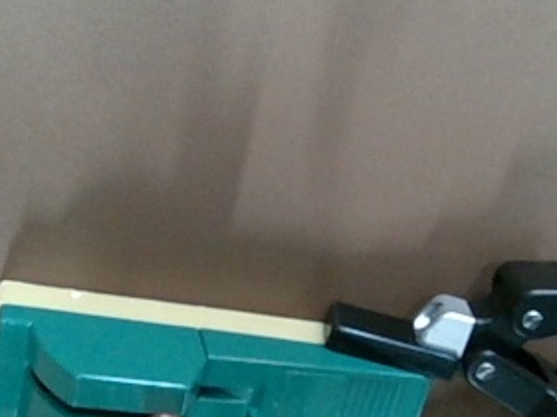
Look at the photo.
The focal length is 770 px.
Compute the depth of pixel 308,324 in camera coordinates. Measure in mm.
224 millimetres
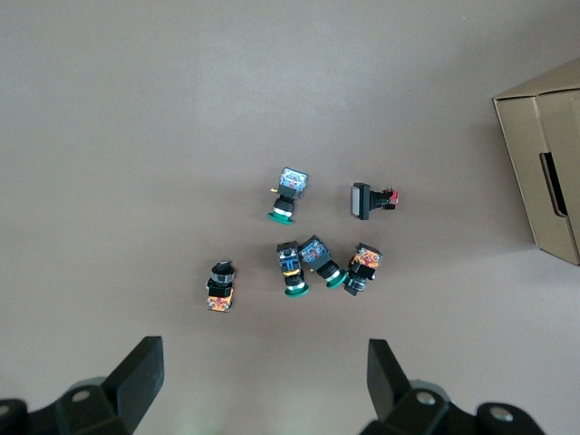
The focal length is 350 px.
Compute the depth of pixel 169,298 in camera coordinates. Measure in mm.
568 millimetres
